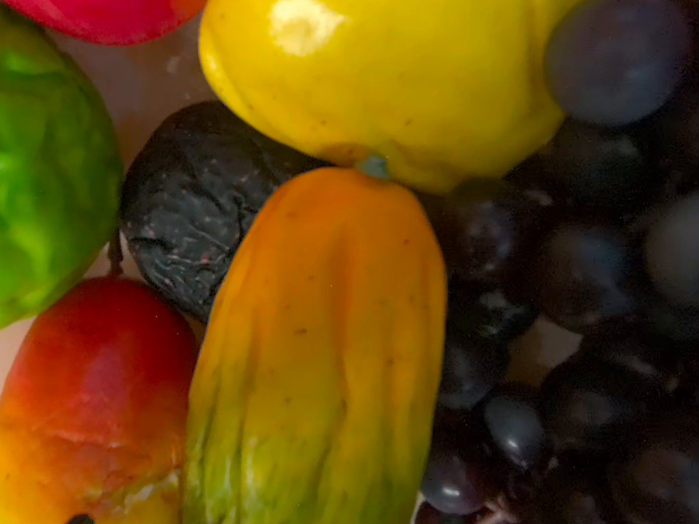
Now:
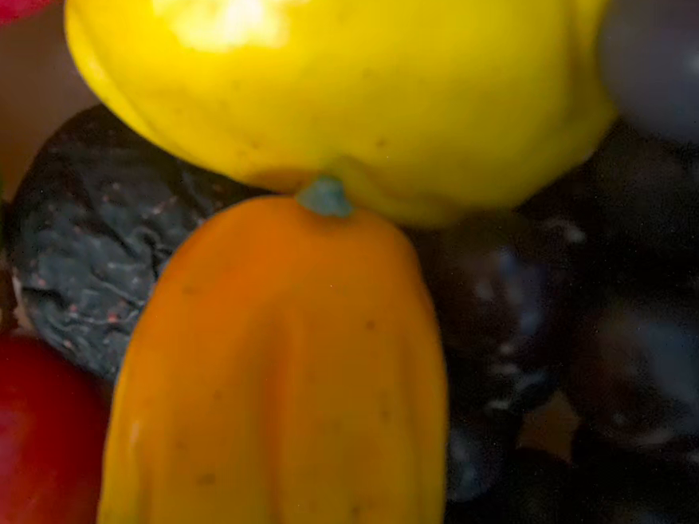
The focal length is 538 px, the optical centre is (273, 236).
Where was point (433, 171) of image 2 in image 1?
[444, 144]
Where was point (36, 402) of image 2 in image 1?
[142, 323]
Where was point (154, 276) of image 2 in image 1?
[238, 226]
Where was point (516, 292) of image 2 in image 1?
[496, 228]
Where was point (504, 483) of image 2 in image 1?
[498, 402]
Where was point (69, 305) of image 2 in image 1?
[172, 249]
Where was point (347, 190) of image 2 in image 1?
[388, 163]
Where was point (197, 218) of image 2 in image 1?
[272, 185]
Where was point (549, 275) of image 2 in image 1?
[523, 217]
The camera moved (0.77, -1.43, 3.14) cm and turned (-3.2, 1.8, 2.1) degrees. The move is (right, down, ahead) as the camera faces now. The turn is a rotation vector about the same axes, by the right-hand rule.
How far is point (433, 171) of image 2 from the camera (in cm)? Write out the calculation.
Match in image 1: (444, 144)
Lens distortion: small
Corrected for the turn = (444, 144) rotated by (3.2, -1.8, -2.1) degrees = (423, 108)
Parallax in y = 108 − 171 = -63 px
Pixels from centre = 108 − 236 = -128 px
Depth = (focal length × move down − pixels from centre × move ahead) ÷ parallax = (538 × (-1.43) − (-128) × 3.14) ÷ (-63) = (-769.34 − (-401.92)) ÷ (-63) = -367.42 ÷ (-63) = 5.8 cm
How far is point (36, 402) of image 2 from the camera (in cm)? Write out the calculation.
Match in image 1: (142, 323)
Lens distortion: small, but non-square pixels can throw off triangulation
Estimated depth ≈ 9.6 cm
